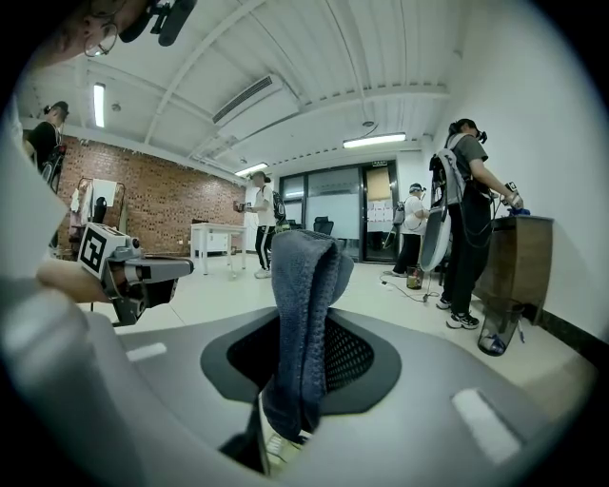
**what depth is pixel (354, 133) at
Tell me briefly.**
The camera is 270 cm from pixel (354, 133).

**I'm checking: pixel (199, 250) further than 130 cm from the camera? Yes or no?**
yes

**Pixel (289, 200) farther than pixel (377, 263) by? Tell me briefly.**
118 cm, approximately.

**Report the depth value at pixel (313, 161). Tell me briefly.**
Maybe 382 cm.

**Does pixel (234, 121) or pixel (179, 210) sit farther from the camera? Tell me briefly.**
Pixel (179, 210), by depth.

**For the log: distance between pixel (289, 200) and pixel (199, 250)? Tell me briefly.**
I'd say 301 cm.

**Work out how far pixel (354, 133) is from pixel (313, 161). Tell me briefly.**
Just about 142 cm.

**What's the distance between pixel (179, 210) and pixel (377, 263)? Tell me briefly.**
That's roughly 518 cm.

